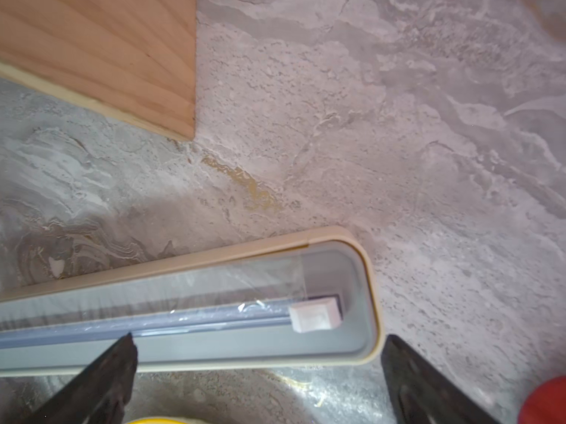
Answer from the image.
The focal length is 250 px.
Along the viewing direction, how far away is the spot at (151, 57)?
=> 0.138 m
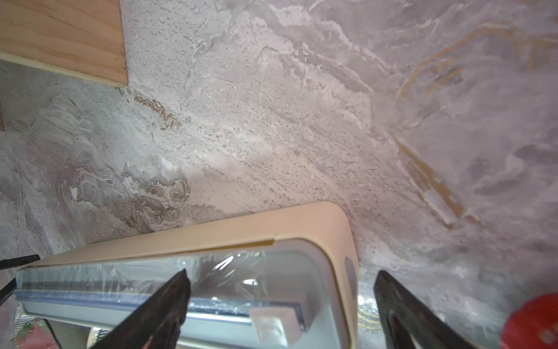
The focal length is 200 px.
Along the viewing direction, how far away is the spot at (441, 179)?
=> 0.105 m
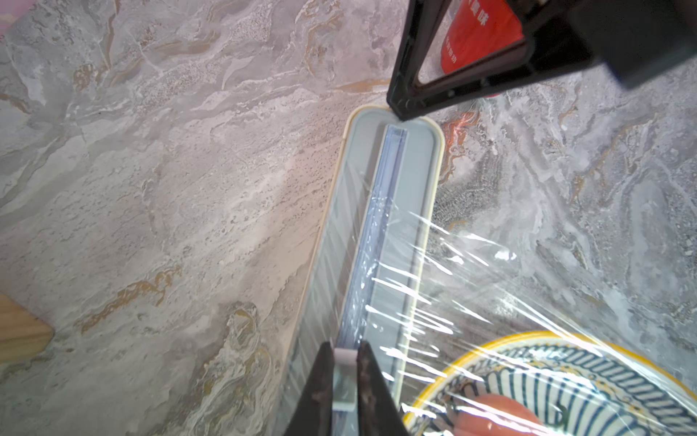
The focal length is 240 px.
Along the viewing direction, how far away is the spot at (269, 70)?
=> 0.208 m
